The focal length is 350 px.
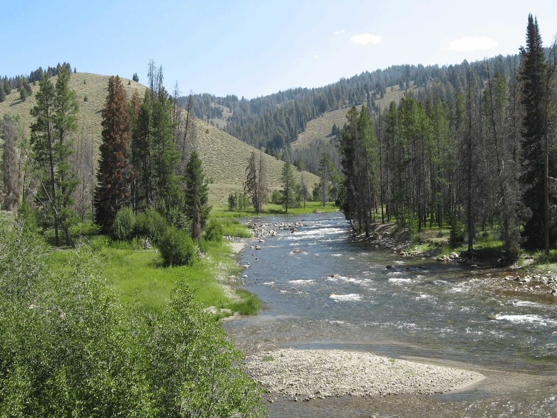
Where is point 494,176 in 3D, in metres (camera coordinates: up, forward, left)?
(2.47, 26.67, -16.46)

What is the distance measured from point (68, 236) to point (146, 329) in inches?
1062

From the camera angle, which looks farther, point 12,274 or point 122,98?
point 122,98

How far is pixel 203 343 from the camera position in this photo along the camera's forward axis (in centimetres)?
617

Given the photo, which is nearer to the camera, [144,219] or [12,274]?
[12,274]

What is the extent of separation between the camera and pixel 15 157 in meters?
47.7

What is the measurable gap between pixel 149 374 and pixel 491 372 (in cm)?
1051

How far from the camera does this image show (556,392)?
9.73 metres

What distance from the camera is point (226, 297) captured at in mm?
19458

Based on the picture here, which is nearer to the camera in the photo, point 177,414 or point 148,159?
point 177,414

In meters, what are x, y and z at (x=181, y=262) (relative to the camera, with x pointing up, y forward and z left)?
(-3.78, 24.88, 6.84)

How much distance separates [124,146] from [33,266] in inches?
1258

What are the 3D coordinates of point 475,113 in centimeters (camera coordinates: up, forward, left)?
(1155, 4271, -2394)

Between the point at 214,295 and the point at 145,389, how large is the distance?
14.2 meters

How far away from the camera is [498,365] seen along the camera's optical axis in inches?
452

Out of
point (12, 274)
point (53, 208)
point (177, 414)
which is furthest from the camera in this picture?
point (53, 208)

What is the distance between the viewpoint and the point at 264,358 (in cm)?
1236

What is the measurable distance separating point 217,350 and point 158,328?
46.3 inches

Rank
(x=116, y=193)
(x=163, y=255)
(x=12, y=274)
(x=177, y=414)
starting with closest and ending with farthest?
(x=177, y=414)
(x=12, y=274)
(x=163, y=255)
(x=116, y=193)

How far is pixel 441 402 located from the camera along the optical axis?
9594mm

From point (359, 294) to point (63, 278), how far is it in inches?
643

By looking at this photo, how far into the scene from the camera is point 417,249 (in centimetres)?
3375

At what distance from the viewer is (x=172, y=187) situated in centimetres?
3673
